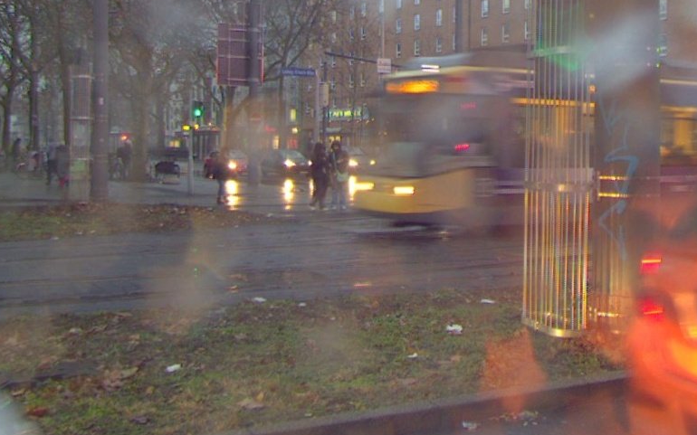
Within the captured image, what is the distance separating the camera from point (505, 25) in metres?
6.07

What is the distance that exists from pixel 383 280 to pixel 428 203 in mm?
5553

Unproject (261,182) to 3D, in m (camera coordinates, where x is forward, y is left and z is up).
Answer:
(38.92, 3.72, 1.50)

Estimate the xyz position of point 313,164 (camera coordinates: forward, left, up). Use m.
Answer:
(21.18, 0.80, 1.23)

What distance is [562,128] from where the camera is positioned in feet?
20.0

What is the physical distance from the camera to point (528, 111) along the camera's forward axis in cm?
630

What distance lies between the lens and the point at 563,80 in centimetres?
606

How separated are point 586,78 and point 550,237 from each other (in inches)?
44.7

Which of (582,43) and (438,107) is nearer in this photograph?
(582,43)

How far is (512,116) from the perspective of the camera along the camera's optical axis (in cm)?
620

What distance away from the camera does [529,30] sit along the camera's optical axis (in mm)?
6310

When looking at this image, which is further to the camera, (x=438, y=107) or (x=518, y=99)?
(x=438, y=107)

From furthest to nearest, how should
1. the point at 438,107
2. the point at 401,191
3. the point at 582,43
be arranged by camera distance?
the point at 438,107 > the point at 401,191 > the point at 582,43

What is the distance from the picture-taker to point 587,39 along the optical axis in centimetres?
603

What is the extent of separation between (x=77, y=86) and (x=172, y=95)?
62.2 feet

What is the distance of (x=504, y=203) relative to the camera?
6.24 metres

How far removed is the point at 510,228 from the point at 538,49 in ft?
4.00

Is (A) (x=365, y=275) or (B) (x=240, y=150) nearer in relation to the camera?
(A) (x=365, y=275)

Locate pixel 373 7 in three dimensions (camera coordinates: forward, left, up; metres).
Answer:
(20.74, -0.60, 4.77)

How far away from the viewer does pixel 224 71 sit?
38.4m

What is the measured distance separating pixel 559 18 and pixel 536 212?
132cm

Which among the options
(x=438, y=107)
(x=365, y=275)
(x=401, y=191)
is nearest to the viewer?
(x=365, y=275)

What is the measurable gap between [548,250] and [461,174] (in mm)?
9506
